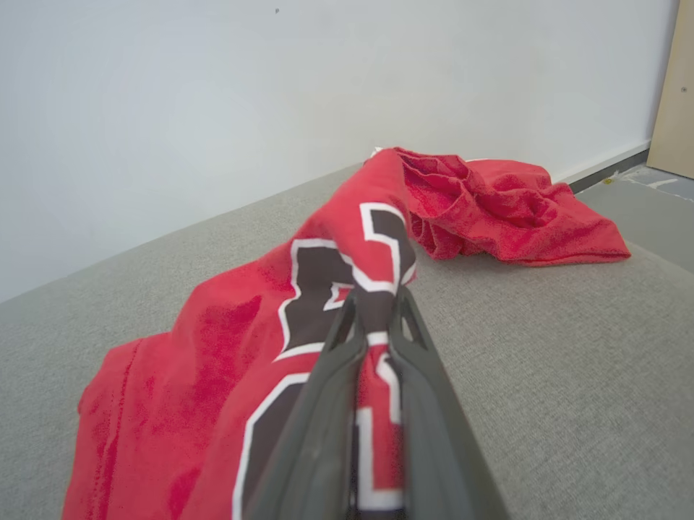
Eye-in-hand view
> In this picture, how far from the camera is the point at (625, 368) (mm)? Leave out the unit.
174
> The point at (428, 27) is how far from the camera (mm)? Leave out the unit.
646
> The point at (92, 159) or the point at (666, 451), which one's closer?
point at (666, 451)
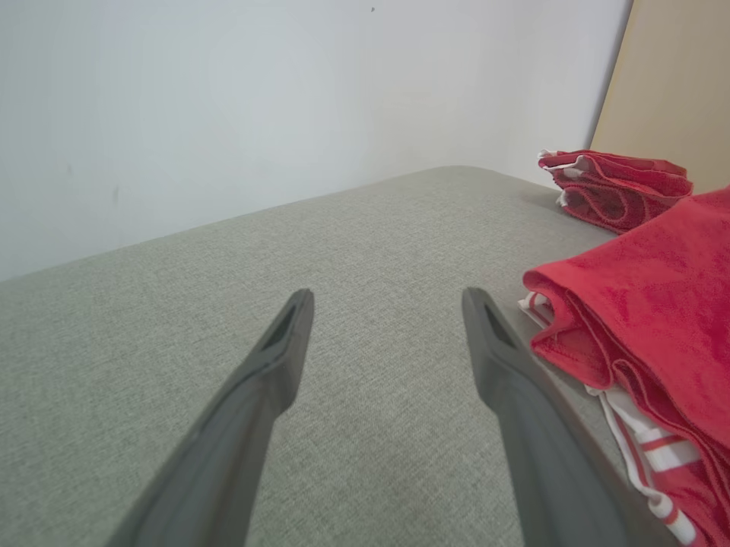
> In this picture, how far from the camera is the garment located at (696, 304) (mm)? Leave out the unit.
191
> The point at (51, 364) is how far from the camera (mm)? Leave out the unit.
188
> The point at (678, 401) or the point at (468, 271), which one's closer?
point at (678, 401)
